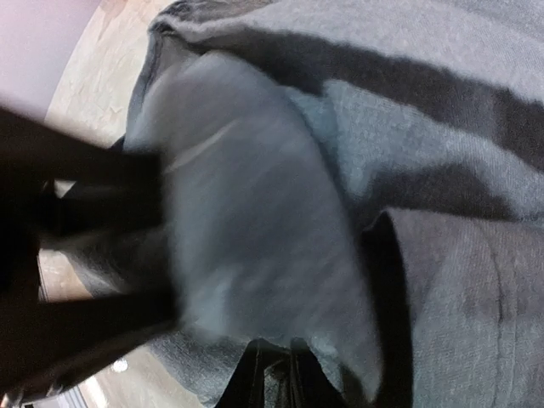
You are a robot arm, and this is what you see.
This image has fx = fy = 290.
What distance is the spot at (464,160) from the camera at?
About 8.6 cm from the camera.
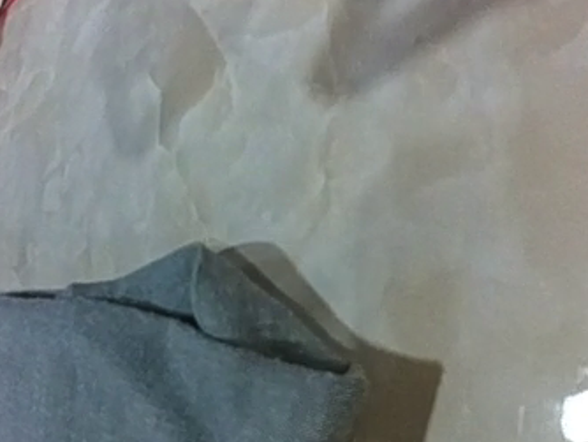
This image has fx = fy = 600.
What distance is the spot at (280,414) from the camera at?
About 9.6 cm from the camera.
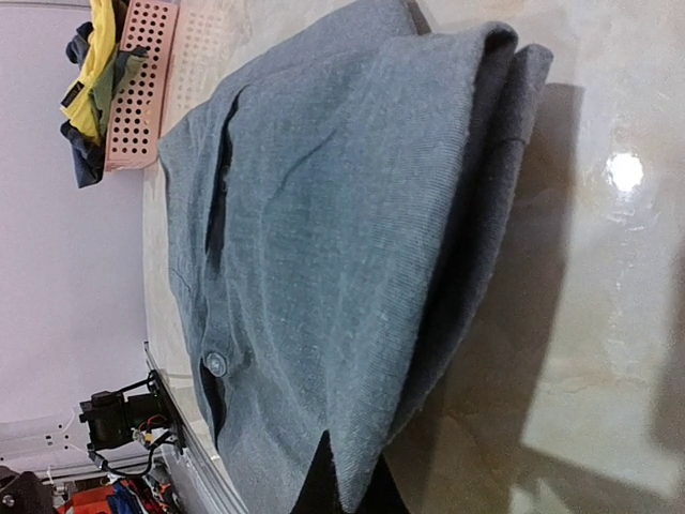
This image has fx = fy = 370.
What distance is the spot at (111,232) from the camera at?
About 63.3 cm from the camera.
